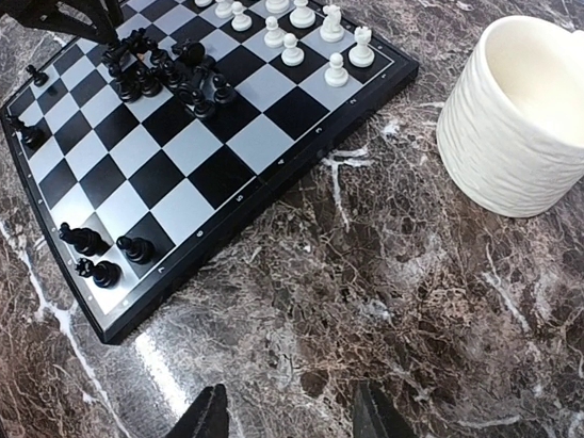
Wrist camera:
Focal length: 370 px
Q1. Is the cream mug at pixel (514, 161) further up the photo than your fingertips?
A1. Yes.

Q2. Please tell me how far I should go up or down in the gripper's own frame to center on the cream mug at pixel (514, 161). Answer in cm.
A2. Up by 4.4 centimeters.

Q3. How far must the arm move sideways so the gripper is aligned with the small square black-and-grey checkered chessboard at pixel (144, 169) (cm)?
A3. Left by 9.8 centimeters.

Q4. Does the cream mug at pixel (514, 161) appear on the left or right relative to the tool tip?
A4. Right.

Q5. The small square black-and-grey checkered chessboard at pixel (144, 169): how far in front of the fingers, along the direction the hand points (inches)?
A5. 6.3 inches.

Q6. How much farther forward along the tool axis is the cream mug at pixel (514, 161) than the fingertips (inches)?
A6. 3.7 inches.

